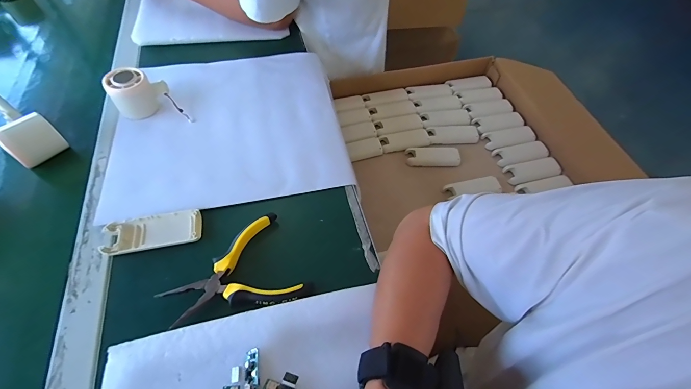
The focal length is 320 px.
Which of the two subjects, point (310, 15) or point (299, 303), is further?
point (310, 15)

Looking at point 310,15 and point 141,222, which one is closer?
point 141,222

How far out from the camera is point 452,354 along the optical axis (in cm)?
28.1

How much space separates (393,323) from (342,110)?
516 mm

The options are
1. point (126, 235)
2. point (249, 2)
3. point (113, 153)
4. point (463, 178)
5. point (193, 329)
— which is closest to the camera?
point (193, 329)

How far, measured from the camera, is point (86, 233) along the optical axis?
0.378 meters

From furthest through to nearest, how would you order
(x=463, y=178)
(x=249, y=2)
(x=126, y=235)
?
(x=463, y=178) → (x=249, y=2) → (x=126, y=235)

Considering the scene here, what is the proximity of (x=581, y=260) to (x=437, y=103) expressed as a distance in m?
0.565

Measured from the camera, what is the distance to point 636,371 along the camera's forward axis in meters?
0.187

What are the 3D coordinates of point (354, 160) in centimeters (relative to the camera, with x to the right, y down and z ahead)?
(1.8, -6.8, 64.1)

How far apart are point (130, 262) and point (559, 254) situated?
0.415m

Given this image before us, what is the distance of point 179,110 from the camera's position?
0.488 metres

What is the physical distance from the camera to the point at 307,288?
347mm

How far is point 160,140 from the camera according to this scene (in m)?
0.456

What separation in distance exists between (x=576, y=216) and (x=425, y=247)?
0.413 ft

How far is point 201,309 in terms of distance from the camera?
0.324 metres

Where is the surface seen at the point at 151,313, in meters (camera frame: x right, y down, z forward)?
(-0.195, 0.119, 0.320)

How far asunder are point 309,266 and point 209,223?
0.452 feet

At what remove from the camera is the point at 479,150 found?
0.660 m

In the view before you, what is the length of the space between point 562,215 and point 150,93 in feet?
1.753

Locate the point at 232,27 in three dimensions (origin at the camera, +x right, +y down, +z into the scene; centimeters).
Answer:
(-22.1, -32.6, 62.2)

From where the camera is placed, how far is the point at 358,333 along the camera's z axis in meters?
0.313

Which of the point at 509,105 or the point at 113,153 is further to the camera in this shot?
the point at 509,105
